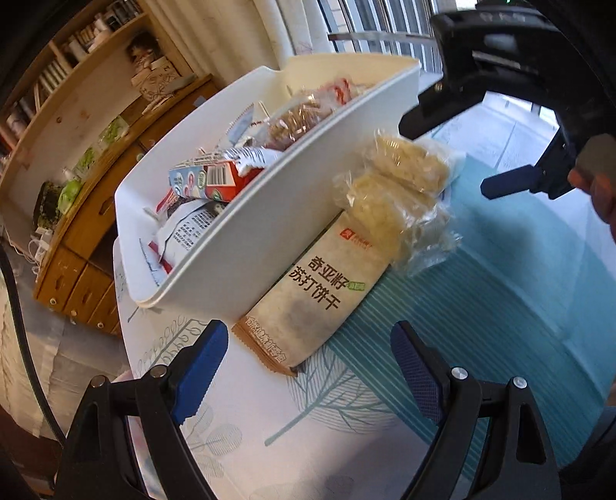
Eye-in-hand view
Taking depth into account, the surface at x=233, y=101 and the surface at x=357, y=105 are 24 centimetres apart.
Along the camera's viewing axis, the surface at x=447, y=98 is 8 centimetres out.
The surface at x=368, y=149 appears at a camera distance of 16 centimetres.
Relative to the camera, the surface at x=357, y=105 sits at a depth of 13 centimetres.
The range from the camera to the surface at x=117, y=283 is 29 centimetres.
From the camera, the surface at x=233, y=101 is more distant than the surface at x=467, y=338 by 15 centimetres.
